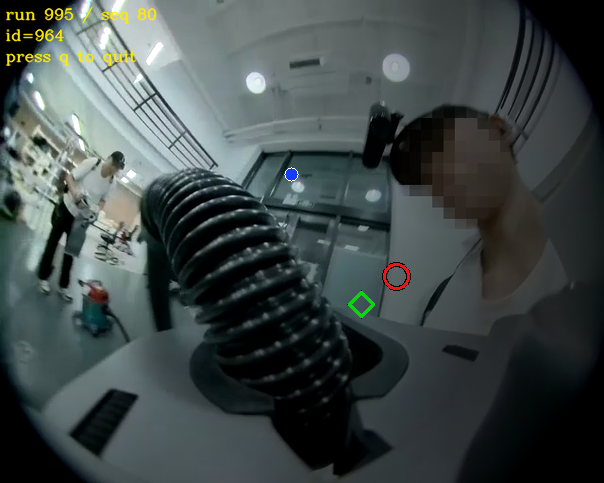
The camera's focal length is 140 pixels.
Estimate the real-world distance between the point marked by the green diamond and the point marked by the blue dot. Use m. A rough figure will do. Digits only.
3.3

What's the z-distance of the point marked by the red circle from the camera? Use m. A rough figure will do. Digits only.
1.7

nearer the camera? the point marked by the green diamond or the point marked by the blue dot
point marked by the green diamond

